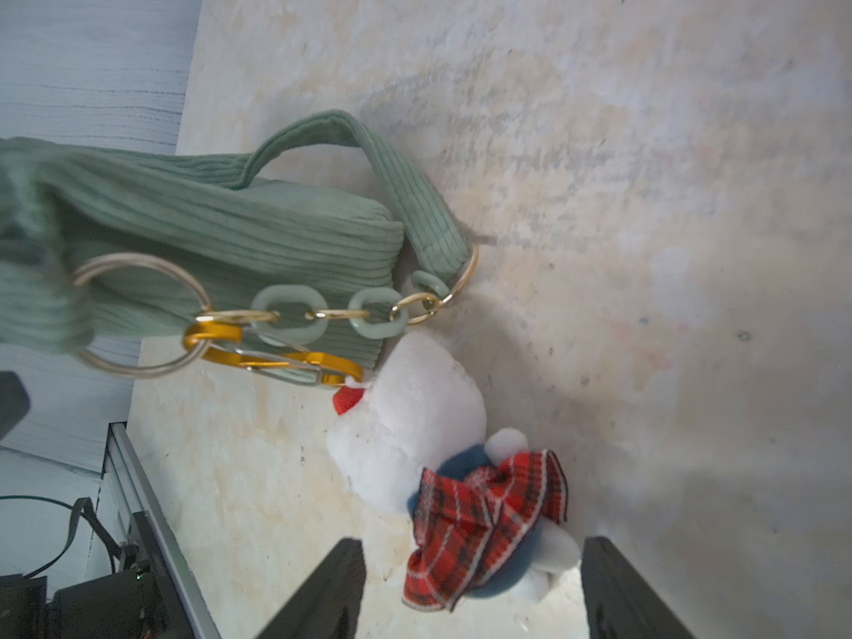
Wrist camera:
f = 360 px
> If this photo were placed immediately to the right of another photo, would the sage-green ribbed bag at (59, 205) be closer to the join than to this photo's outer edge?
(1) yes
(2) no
1
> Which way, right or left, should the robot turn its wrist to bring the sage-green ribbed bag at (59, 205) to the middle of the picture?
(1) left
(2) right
1
